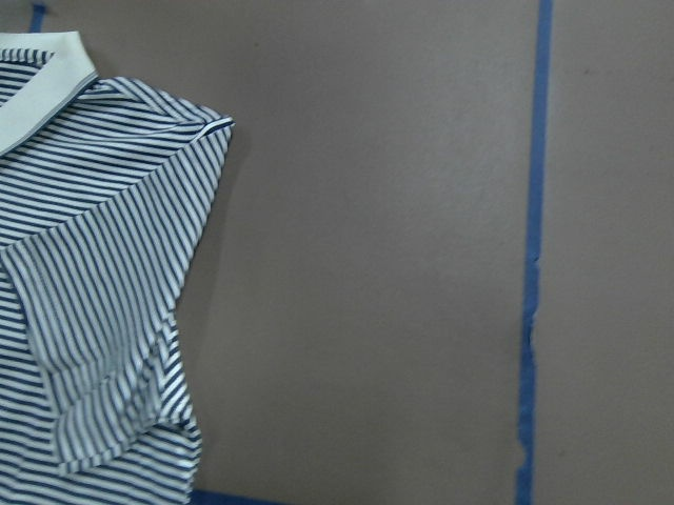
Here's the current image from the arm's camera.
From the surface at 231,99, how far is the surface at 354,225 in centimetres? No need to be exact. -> About 14 cm.
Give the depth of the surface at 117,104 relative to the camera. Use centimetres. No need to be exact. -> Depth: 37 cm.
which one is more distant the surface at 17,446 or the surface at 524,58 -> Probably the surface at 524,58.
